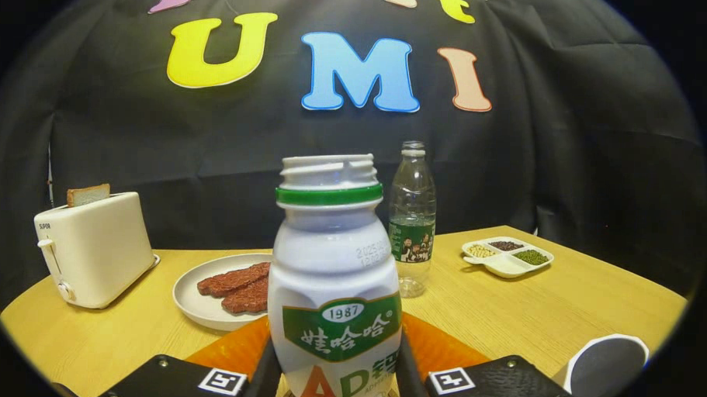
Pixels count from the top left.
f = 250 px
[request] In terms of depth, which comes first from the camera: the orange mat at <227, 350> or point <499, 60>?
[reply] orange mat at <227, 350>
[request] Is the separation between the wooden table at <538, 312> and the camera under 400 millimetres? Reply YES or NO.
[reply] YES
[request] Give the depth of the white open-topped bottle at <334, 297> relative to the camera. I need it in mm.
[reply] 78
[request] How far is point <269, 340> from where the picture was taken in mm?
[reply] 97
